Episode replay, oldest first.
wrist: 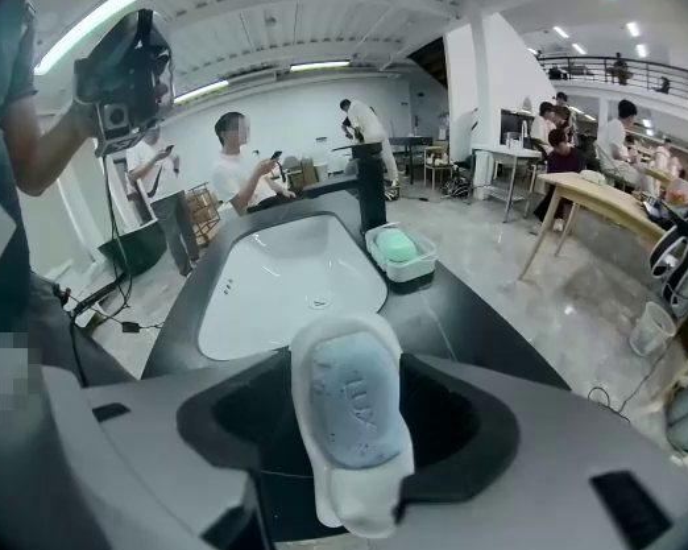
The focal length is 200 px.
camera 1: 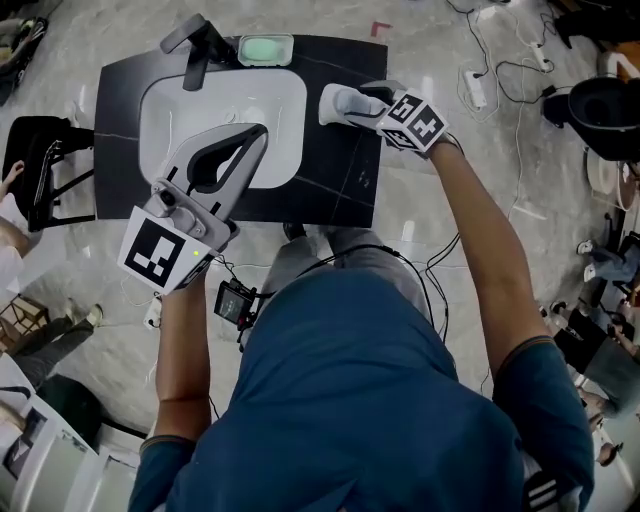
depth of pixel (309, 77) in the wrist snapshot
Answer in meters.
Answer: Roughly 3.19 m
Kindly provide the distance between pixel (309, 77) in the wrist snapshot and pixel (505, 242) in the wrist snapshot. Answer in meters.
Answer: Roughly 5.03 m
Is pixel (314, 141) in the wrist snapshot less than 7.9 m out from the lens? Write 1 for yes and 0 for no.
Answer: 1
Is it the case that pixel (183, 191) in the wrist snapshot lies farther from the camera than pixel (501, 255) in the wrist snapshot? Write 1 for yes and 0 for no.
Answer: 1
